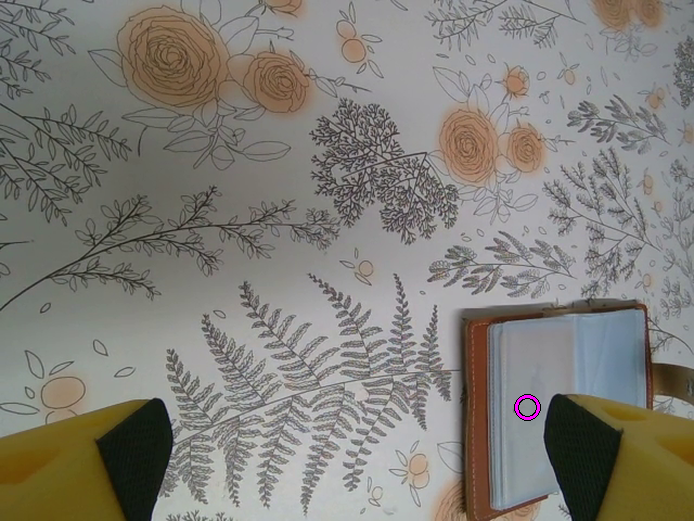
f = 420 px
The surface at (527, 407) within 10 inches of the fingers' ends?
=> yes
